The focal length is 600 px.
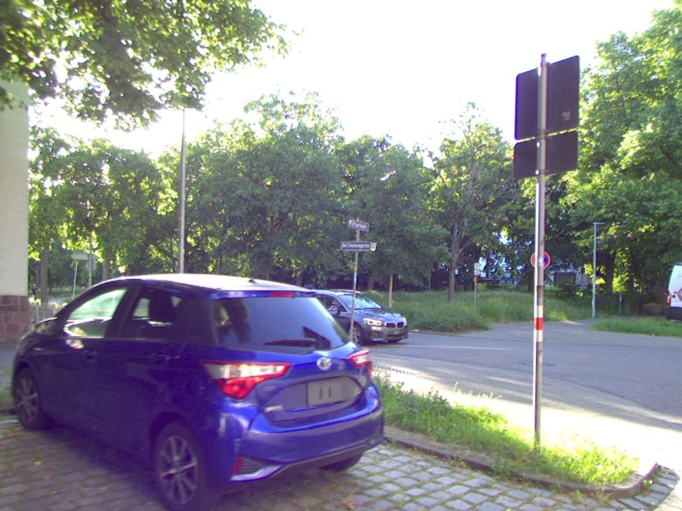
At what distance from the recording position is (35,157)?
2546 centimetres

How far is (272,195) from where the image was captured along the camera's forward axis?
3213 centimetres

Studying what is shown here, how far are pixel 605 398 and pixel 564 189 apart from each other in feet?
114

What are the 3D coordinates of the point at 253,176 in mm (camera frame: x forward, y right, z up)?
(34391, -5110, 4355)

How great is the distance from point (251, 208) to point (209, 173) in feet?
13.2

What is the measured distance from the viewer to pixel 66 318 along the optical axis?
4.97 metres

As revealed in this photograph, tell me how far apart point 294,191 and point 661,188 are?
56.8 ft

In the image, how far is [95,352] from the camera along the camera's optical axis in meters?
4.36

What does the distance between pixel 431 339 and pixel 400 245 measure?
24.7 ft

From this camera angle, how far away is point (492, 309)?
2953 centimetres

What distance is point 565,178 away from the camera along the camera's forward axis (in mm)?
38306

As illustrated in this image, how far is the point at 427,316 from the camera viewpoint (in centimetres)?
2432

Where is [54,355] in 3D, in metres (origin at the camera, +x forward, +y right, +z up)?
(4.87, -2.47, -0.83)

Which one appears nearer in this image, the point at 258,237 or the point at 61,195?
the point at 61,195

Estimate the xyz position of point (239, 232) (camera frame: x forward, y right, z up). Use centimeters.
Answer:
(3196, -553, 121)

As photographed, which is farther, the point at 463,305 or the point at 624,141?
the point at 624,141

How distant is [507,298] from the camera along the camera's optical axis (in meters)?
34.4

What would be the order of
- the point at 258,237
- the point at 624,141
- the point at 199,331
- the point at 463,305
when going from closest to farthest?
the point at 199,331
the point at 463,305
the point at 624,141
the point at 258,237

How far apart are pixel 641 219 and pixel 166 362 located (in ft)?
99.8

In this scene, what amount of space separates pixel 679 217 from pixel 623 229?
561 cm

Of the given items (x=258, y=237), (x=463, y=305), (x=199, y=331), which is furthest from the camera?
(x=258, y=237)

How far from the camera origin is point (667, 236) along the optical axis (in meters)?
30.9

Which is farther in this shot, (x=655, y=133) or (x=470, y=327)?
(x=655, y=133)
